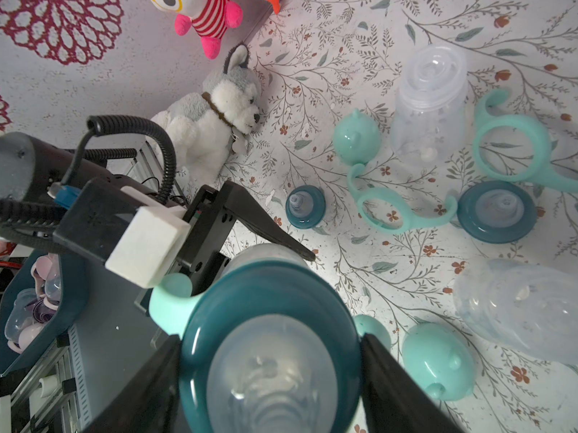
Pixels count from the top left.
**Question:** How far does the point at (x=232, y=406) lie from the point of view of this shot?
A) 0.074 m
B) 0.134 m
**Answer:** A

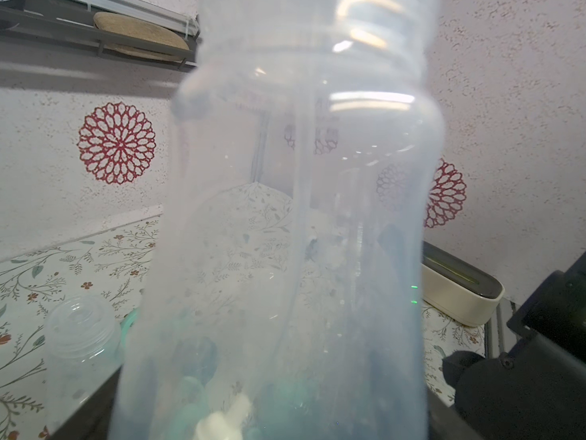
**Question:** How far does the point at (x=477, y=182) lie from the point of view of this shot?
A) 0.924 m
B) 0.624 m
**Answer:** B

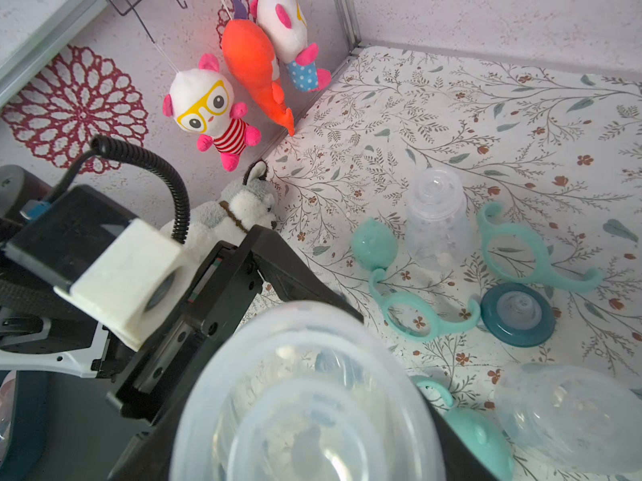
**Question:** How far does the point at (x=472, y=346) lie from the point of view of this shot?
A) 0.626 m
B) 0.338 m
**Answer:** B

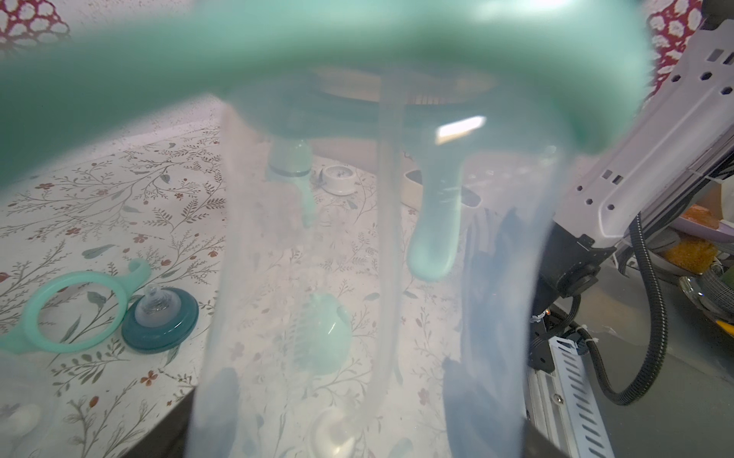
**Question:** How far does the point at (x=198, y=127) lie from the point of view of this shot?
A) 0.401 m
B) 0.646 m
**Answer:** B

